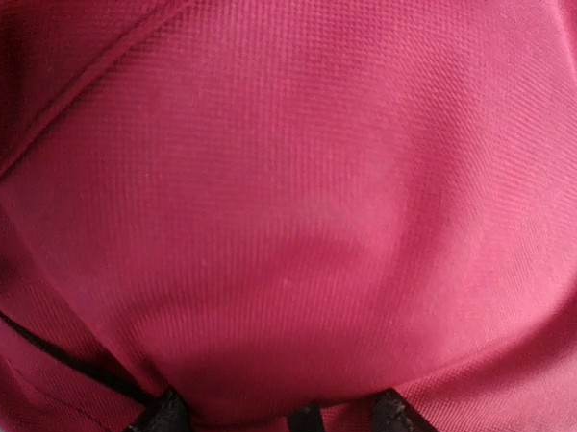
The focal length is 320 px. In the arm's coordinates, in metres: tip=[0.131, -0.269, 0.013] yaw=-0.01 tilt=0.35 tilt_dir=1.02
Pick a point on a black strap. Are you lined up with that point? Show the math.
Black strap: pixel (309, 431)
Spot straight below the gripper: (281, 407)
Gap right in the image ≈ 0.008 m
Gap up in the image ≈ -0.007 m
Image right, in the arm's axes = (cos(yaw), sin(yaw)) = (cos(-0.01), sin(-0.01)) = (1.000, -0.010)
Image up, in the arm's axes = (-sin(yaw), cos(yaw)) = (0.010, 1.000)
Move = gap right * image right + gap up * image up = 0.008 * (1.000, -0.010) + (-0.007) * (0.010, 1.000) = (0.008, -0.007) m
New position = tip + move = (0.131, -0.269) + (0.008, -0.007) = (0.139, -0.276) m
Length of the move = sqrt(0.008^2 + (-0.007)^2) = 0.011 m
Lined up (within 0.02 m)? 0.011 < 0.02, so yes
